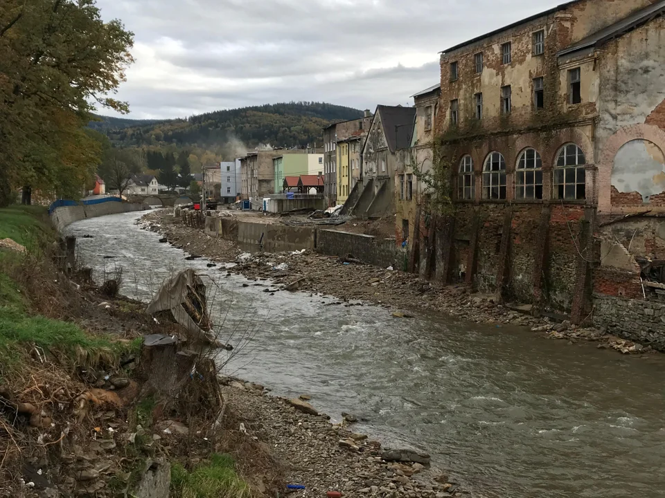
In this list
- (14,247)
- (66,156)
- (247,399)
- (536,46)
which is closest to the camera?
(247,399)

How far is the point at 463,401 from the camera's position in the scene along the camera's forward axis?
52.5 ft

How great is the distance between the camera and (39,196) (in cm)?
6253

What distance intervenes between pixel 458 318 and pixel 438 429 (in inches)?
467

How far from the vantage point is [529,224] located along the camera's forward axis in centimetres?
2620

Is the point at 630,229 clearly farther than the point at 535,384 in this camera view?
Yes

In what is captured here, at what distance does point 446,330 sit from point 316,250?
2284 centimetres

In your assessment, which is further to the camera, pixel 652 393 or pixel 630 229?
pixel 630 229

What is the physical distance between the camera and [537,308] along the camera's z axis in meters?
24.9

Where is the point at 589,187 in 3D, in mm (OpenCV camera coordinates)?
(9765, -2333, 23047)

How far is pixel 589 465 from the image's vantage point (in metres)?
12.5

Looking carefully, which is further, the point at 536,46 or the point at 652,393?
the point at 536,46

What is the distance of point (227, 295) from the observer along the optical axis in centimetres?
3042

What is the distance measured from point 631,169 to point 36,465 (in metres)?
21.9

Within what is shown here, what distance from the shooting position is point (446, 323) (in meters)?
24.9

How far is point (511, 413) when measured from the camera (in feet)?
49.9

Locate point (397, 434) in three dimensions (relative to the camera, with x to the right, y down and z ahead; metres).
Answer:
(1.51, 4.28, 13.95)

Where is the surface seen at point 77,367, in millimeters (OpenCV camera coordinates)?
(-4073, 1895, 9664)

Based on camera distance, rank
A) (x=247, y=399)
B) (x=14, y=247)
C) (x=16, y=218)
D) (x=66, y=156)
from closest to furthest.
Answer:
(x=247, y=399)
(x=14, y=247)
(x=16, y=218)
(x=66, y=156)

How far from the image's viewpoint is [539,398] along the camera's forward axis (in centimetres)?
1630

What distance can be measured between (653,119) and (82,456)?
2238 centimetres

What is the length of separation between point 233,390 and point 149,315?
11.5 feet

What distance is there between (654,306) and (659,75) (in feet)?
28.8
